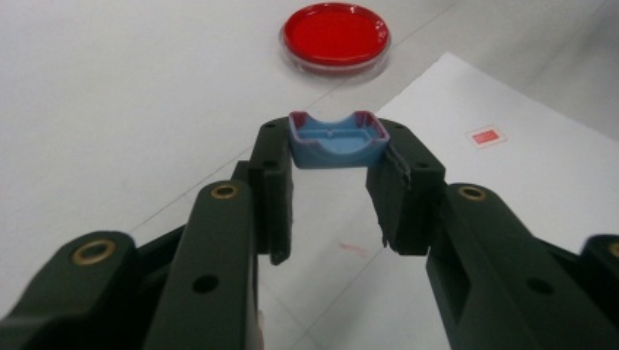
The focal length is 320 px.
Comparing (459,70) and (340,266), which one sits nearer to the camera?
(340,266)

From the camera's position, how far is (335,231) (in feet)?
0.507

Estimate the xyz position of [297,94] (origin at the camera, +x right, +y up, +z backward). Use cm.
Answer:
(-0.8, 5.4, -21.1)

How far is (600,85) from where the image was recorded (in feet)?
0.705

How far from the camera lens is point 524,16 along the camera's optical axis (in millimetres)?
265

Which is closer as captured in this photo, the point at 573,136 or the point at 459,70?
the point at 573,136

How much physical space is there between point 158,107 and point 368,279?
0.165 meters

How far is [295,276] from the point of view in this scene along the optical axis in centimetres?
14.2

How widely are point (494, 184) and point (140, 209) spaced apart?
0.610 feet

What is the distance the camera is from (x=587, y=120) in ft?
0.643

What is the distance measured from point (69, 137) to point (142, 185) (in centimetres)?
6.4

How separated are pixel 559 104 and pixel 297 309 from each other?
21.0 cm

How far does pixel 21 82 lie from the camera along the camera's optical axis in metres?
0.217

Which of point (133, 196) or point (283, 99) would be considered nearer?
point (133, 196)

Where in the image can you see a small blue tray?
[336, 137]

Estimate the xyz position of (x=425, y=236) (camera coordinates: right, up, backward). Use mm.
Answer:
(30, -16, -82)

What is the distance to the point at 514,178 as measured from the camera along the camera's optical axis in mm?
171

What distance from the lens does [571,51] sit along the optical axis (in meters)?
0.237
